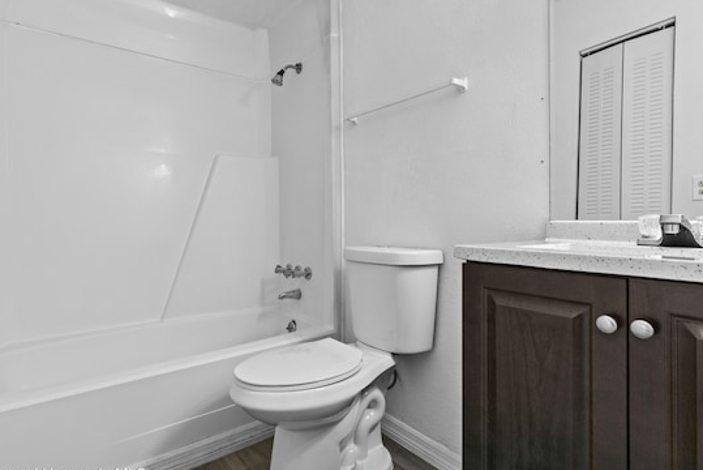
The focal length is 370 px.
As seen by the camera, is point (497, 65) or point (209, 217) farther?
point (209, 217)

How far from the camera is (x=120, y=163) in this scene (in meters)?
1.95

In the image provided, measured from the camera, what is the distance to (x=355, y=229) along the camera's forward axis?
1.89m

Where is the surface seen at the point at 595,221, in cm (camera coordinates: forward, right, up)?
(109, 68, 4)

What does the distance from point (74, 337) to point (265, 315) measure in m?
1.01

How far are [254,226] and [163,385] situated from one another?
1230 mm

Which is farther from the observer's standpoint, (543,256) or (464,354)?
(464,354)

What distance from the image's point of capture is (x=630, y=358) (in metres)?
0.65

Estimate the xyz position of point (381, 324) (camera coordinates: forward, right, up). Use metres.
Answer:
(1.47, 0.11, -0.35)

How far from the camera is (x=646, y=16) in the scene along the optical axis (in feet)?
3.26

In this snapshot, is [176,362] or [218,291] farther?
[218,291]

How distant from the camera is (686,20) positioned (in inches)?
36.8

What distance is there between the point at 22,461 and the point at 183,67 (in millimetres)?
2008

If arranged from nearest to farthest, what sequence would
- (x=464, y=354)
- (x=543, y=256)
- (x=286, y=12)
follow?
(x=543, y=256) → (x=464, y=354) → (x=286, y=12)

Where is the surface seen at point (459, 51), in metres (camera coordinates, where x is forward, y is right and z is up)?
(1.38, 0.39, 0.68)

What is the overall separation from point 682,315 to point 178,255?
7.20 feet

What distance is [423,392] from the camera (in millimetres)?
1570

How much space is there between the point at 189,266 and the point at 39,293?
2.36ft

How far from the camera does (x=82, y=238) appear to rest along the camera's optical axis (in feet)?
6.05

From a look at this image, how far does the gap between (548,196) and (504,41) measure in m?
0.54

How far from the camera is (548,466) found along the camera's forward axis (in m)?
0.75

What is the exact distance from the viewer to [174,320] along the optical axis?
6.92 ft

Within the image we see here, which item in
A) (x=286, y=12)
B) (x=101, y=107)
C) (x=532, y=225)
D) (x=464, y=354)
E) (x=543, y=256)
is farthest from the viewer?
(x=286, y=12)
